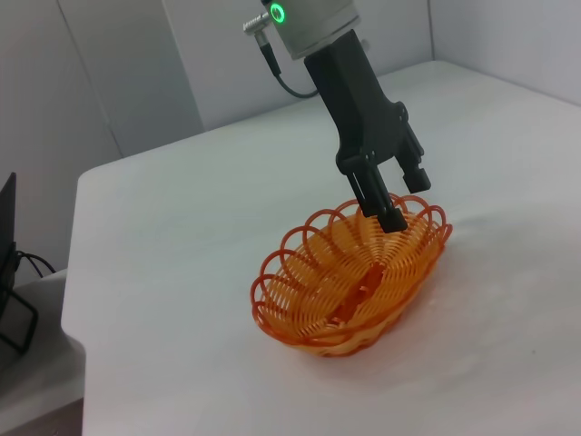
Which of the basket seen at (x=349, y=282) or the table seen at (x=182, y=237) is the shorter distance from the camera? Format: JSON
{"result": "basket"}
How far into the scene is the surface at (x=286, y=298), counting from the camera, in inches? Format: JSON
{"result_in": 17.2}
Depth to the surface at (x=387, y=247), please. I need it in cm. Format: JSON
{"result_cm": 46.3}
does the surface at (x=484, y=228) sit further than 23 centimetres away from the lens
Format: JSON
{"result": true}
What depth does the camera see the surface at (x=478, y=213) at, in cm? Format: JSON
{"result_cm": 52.8}
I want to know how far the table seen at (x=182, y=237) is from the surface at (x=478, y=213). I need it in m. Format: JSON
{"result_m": 0.319}
